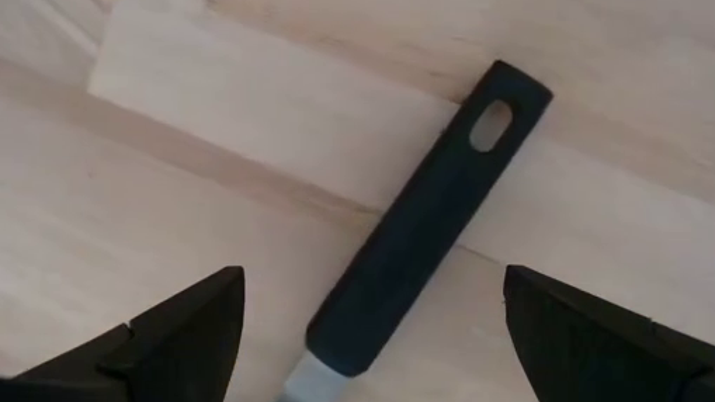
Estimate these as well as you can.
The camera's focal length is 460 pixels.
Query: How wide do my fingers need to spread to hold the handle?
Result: approximately 23mm
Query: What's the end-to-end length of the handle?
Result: approximately 117mm
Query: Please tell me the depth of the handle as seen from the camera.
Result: approximately 152mm
